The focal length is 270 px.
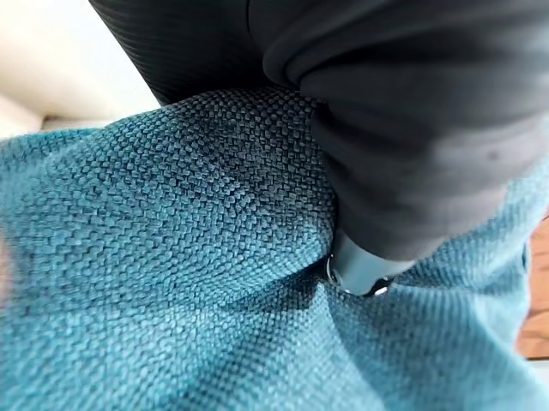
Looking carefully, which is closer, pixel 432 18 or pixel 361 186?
pixel 432 18

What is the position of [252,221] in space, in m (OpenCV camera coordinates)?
(-0.007, 0.000, 0.071)

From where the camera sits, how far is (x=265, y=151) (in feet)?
0.243

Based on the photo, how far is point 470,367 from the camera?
0.086 metres

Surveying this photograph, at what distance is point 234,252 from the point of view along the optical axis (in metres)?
0.071

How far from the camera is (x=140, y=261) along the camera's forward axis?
69 mm

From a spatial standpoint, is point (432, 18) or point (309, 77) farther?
point (309, 77)

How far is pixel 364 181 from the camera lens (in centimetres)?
6.9

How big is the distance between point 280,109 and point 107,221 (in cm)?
5.5

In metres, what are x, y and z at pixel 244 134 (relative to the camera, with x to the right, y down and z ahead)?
(-0.010, -0.024, 0.073)

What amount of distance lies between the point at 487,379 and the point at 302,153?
9.2 cm

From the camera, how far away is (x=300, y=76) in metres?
0.067

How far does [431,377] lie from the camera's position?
0.291 ft

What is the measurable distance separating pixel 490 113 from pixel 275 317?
0.073m

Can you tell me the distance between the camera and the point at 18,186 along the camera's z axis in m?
0.073

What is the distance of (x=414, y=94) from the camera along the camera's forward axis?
0.168 ft

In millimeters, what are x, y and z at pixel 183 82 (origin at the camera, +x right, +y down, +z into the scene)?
(-30, -43, 84)

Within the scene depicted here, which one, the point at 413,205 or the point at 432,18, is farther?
the point at 413,205

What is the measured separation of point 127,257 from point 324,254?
0.174 ft

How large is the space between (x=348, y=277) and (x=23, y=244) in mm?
88

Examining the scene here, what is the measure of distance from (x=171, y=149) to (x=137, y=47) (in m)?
0.037
